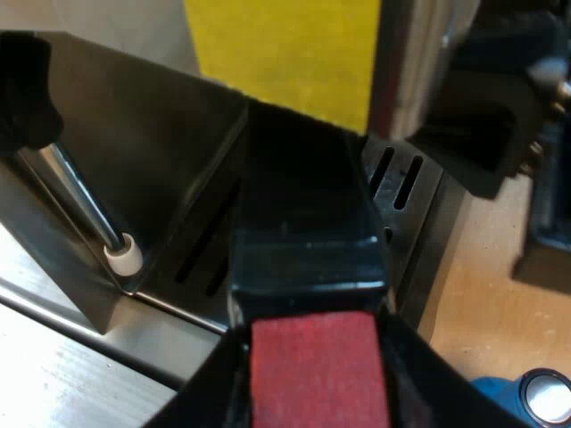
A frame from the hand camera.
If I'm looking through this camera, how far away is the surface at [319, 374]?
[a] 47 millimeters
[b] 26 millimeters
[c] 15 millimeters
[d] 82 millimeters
d
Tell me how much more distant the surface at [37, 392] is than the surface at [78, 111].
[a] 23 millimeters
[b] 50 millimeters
b
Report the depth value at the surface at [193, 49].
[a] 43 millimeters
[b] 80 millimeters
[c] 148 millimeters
b
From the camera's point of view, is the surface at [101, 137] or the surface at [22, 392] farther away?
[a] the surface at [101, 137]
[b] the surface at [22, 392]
b
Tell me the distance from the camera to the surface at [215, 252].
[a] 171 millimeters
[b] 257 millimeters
b
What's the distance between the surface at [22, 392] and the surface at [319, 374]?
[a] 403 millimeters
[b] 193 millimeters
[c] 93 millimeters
b
